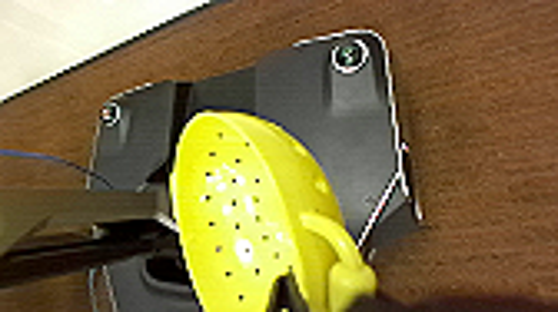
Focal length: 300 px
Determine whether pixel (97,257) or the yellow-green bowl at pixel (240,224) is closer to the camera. Looks like the yellow-green bowl at pixel (240,224).
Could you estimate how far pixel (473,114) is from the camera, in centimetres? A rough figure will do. Approximately 56 cm.
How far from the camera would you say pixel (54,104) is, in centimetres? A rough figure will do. Maybe 121 cm.
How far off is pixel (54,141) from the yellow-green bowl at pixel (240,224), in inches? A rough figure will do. roughly 51 in
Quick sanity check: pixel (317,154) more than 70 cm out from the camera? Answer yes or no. No
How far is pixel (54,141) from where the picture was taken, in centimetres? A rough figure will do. Depth: 118 cm.
